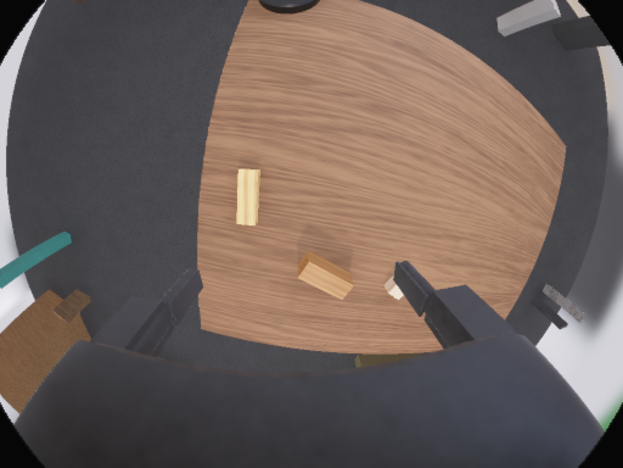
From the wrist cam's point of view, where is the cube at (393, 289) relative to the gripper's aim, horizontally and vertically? 5.4 inches to the right / 4.9 inches down
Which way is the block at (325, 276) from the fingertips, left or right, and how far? 1.3 inches to the right
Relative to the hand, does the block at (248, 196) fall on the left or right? left
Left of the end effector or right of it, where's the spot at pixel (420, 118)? right
